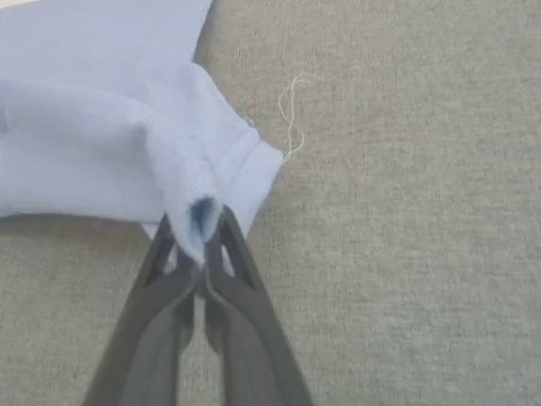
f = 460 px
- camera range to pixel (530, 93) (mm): 225
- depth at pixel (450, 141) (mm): 217
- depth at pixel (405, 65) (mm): 245
